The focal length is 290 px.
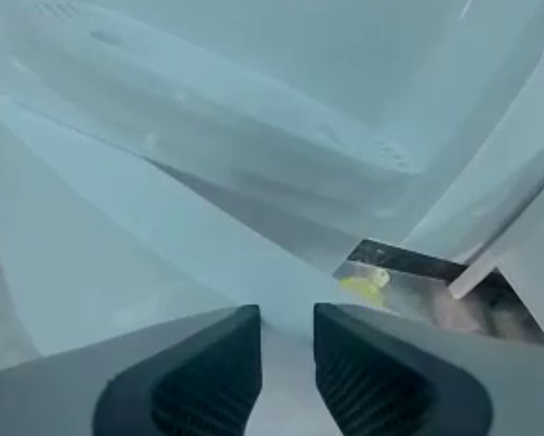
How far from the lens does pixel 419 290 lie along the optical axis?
838mm

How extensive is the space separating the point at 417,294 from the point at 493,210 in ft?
1.14

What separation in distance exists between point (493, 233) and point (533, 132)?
1.159ft

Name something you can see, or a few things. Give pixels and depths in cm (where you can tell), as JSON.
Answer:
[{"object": "drip tray", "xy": [219, 126]}, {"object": "dark slit", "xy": [419, 257], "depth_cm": 83.3}, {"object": "door", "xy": [122, 229]}]

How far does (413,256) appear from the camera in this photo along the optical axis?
824mm

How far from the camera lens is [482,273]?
2.723 ft

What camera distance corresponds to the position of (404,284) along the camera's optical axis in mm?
821

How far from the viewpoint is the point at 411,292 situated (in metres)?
0.81

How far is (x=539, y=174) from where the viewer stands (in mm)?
662

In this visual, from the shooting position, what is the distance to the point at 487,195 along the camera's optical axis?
2.314 ft

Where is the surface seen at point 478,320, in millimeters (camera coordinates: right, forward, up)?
(709, 867, -389)

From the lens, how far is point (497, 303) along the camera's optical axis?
97.3 cm

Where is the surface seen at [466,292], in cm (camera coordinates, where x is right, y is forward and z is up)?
(67.4, 89.1, -28.4)
